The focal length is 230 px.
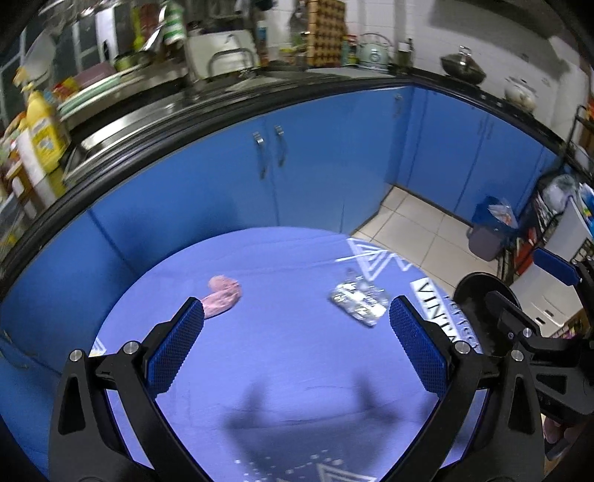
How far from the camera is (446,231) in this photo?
117.8cm

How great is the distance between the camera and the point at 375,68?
3.446 feet

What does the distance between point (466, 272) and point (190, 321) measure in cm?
130.4

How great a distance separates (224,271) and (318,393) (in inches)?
8.54

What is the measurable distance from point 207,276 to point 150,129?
27.2 centimetres

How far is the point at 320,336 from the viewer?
0.259 m

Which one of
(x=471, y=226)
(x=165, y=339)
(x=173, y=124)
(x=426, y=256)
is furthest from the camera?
(x=471, y=226)

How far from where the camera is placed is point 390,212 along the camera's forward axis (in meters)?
1.302

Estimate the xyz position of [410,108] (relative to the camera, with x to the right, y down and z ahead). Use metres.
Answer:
(0.644, -0.737, 1.022)

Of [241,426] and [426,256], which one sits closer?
[241,426]

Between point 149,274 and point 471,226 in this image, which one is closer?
point 149,274

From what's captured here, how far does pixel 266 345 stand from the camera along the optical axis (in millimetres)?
253

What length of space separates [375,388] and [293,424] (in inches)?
3.92

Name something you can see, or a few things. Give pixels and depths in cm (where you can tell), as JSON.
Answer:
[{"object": "crumpled pink tissue", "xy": [223, 296], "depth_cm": 28.0}, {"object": "round table", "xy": [282, 375], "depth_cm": 22.7}, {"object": "blue liner", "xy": [484, 215], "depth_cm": 92.5}, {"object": "black bin", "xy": [483, 293], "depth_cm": 39.3}, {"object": "crumpled clear plastic wrapper", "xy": [358, 299]}]

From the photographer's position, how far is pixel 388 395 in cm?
19.9

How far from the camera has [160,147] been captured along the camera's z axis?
11.49 inches

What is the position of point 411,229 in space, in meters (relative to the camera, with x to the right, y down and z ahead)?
(0.665, -0.053, 1.201)

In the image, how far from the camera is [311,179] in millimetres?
659
